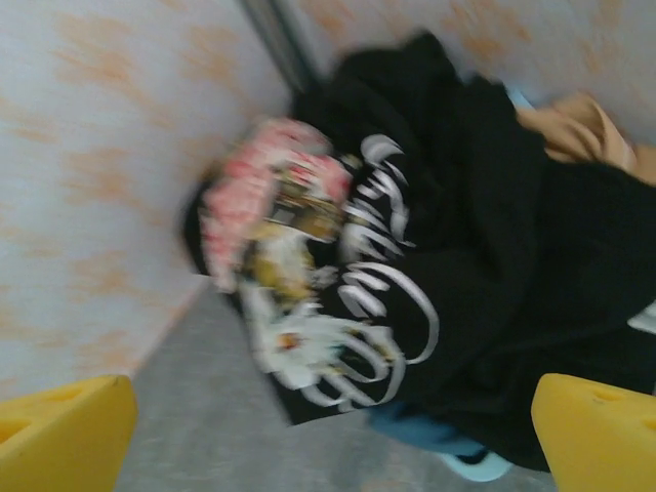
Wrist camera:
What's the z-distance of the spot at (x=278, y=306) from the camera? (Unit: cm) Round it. Around 18 cm.
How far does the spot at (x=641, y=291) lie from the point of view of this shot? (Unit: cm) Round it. About 19 cm from the camera.
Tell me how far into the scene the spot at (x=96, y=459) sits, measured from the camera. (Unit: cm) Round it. About 8 cm from the camera.
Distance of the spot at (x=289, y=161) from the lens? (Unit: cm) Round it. Its depth is about 22 cm.
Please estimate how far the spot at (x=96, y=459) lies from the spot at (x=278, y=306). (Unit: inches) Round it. My estimate is 4 in.
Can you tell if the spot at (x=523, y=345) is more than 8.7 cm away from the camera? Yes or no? Yes
